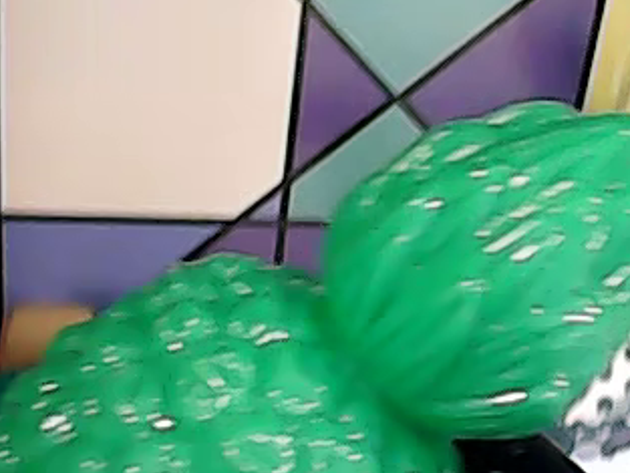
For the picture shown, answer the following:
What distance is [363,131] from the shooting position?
25.2cm

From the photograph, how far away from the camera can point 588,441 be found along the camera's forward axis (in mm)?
267

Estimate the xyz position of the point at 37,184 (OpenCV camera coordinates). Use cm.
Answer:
(-5.2, -1.0, 24.8)

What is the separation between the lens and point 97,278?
0.857 feet

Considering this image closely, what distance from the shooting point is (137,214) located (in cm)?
25.5

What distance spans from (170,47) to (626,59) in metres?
0.087

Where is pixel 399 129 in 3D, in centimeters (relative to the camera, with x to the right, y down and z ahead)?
(1.6, -2.0, 25.2)

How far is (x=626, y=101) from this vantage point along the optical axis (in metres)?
0.256

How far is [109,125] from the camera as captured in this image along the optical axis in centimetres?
24.4

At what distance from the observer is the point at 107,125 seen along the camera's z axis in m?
0.244

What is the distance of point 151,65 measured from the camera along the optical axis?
0.783ft

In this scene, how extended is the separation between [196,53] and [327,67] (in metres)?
0.024

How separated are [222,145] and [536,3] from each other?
0.064 metres

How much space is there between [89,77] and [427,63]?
62 millimetres

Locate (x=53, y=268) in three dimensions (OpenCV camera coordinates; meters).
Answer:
(-0.051, 0.006, 0.259)

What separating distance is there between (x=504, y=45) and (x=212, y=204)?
2.49 inches

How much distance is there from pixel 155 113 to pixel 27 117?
2.4 cm

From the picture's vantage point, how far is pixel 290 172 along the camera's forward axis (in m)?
0.254
